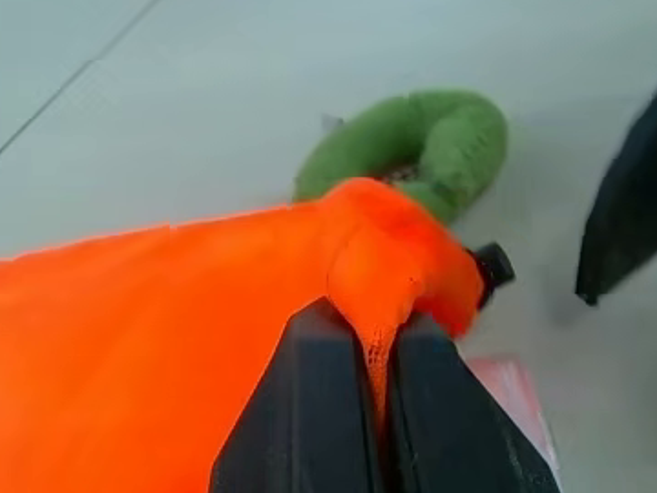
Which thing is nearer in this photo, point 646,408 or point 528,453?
point 528,453

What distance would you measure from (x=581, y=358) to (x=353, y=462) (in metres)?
0.12

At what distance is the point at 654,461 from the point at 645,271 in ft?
0.19

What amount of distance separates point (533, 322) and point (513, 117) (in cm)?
9.4

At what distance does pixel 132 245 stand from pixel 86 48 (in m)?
0.23

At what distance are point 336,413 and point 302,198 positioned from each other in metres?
0.16

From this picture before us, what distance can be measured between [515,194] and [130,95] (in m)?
0.19

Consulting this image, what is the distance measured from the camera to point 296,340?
0.08 metres

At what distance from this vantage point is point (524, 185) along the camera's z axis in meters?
0.23

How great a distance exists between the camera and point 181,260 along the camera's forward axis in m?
0.17

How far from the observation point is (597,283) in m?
0.17

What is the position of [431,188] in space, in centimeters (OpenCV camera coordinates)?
(2.9, -1.6, 20.9)

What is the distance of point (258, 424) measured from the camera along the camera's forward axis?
70 mm

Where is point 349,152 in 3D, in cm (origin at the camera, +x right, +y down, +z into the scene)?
(0.6, -2.9, 23.1)

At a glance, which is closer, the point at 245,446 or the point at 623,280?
the point at 245,446

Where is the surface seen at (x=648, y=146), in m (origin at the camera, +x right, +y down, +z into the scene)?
(0.069, -0.021, 0.160)

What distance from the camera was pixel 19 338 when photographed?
6.49 inches

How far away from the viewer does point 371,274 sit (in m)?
0.09

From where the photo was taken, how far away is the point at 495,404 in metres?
0.07

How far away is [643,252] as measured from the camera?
167 millimetres
